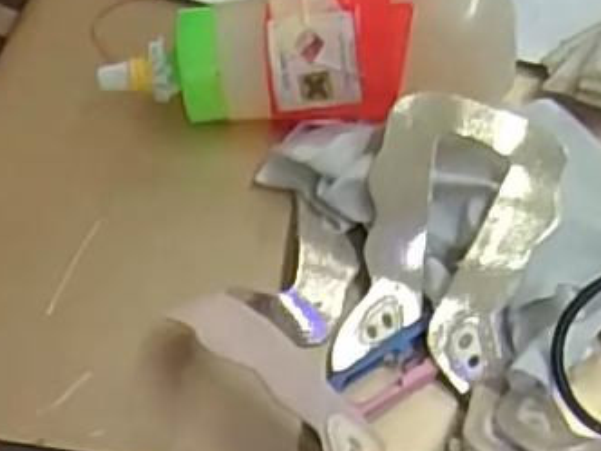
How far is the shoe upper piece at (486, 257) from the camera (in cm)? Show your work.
Edges: (513, 110), (452, 388)
Real size ≈ 10.0 cm
Size in pixels = sqrt((513 - 452)^2 + (388 - 110)^2) = 285 px
Focal length ≈ 1030 px
Distance = focal length * real size / size in pixels = 1030 * 10.0 / 285 = 36.1 cm
